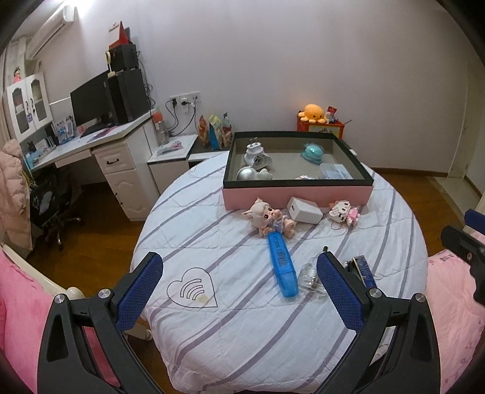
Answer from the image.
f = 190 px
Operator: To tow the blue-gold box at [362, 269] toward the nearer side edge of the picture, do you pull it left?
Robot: No.
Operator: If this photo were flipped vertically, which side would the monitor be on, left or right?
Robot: Left.
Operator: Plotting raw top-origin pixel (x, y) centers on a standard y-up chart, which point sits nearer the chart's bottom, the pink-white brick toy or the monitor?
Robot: The monitor.
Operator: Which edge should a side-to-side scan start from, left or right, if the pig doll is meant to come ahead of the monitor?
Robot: Right.
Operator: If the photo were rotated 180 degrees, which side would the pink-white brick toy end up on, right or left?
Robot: Left.
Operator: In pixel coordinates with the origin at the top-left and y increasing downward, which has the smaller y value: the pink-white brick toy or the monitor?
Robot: The monitor.
